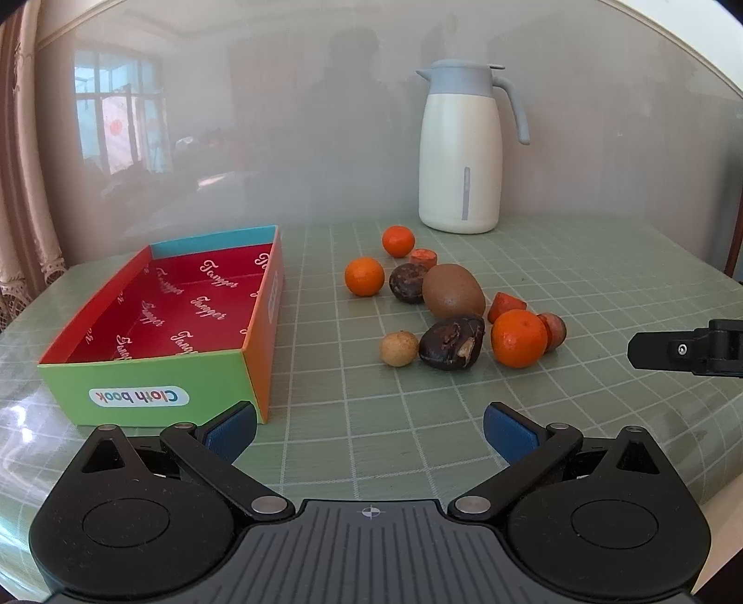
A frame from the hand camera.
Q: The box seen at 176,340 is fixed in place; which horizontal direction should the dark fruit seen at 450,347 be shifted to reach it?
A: left
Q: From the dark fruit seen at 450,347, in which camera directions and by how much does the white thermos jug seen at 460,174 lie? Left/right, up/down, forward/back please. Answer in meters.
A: 0.072 right, 0.223 up and 0.216 forward
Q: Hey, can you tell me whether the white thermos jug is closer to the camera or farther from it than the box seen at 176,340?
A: farther
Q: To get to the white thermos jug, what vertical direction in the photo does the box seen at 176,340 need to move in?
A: up
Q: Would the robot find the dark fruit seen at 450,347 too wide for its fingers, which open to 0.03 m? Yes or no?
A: yes
